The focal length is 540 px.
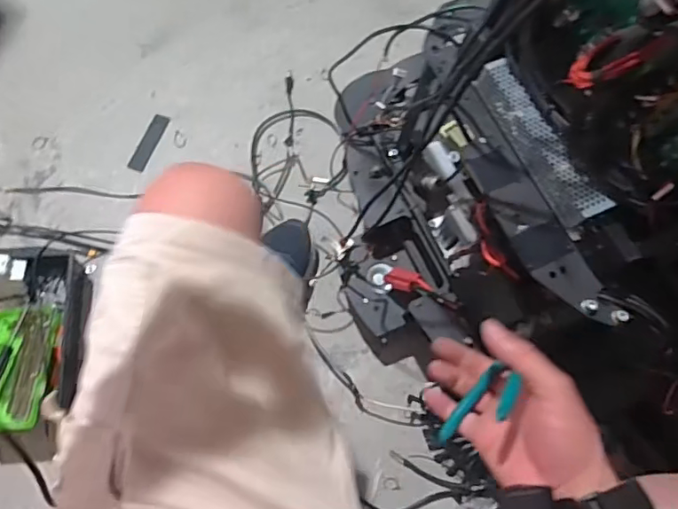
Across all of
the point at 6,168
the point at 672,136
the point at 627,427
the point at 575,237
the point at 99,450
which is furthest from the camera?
the point at 6,168

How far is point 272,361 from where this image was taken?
43.2cm

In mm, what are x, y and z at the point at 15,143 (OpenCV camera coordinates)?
(-597, -205, 957)

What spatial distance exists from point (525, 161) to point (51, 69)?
921 millimetres

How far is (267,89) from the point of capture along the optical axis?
40.82 inches

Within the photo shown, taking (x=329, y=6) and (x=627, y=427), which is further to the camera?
(x=329, y=6)

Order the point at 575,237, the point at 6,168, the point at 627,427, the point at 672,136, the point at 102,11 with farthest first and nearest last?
the point at 102,11, the point at 6,168, the point at 627,427, the point at 575,237, the point at 672,136

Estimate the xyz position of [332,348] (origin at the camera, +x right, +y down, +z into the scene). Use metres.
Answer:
(-0.013, 0.151, 0.895)

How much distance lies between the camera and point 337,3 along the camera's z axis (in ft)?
3.637

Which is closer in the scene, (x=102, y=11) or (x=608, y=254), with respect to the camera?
(x=608, y=254)

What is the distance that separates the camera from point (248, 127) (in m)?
1.011

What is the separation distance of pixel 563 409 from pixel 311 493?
190 mm

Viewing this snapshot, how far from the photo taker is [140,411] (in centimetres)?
37.2

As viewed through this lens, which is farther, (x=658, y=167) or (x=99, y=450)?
(x=658, y=167)

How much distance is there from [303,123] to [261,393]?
2.278ft

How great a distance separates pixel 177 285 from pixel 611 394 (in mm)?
696

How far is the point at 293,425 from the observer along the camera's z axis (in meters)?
0.431

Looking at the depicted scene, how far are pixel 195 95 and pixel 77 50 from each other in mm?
260

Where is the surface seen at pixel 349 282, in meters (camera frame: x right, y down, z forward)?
(0.014, 0.043, 0.855)

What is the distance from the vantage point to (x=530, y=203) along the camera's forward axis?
1.837 ft

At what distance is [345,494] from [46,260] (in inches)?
26.02

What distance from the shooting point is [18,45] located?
100.2cm

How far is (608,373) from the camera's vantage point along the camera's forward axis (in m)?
0.822
